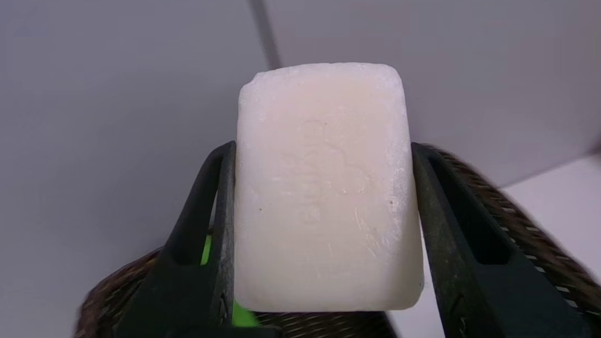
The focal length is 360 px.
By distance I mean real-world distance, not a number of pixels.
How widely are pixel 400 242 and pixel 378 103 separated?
42mm

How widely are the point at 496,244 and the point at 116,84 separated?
0.662 feet

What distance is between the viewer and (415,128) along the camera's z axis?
0.29 metres

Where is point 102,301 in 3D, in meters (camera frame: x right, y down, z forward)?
(-0.144, 0.097, 0.256)

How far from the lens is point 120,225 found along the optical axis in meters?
0.27

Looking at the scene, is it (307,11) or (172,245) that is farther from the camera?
(307,11)

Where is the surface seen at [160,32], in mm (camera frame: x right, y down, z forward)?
(-76, -74, 189)

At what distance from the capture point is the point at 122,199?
0.824ft

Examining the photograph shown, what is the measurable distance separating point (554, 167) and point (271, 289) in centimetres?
39.9

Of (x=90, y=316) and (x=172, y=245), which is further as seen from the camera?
(x=90, y=316)

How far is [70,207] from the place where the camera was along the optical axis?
0.796 ft

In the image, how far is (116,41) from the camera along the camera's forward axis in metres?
0.19

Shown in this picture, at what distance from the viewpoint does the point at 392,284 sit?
0.10 meters

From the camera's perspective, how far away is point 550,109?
1.077ft

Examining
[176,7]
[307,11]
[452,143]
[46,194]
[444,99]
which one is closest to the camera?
[176,7]

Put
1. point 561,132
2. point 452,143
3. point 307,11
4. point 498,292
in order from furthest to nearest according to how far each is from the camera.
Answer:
point 561,132 → point 452,143 → point 307,11 → point 498,292

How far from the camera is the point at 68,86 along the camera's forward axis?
0.19 m

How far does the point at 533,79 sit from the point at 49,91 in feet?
1.15

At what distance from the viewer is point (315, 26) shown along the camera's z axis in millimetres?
214

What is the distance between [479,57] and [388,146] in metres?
0.21

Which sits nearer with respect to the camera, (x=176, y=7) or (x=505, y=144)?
(x=176, y=7)

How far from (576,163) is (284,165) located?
0.41m

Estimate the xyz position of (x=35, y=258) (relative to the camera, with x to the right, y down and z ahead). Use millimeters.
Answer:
(-199, 67, 261)
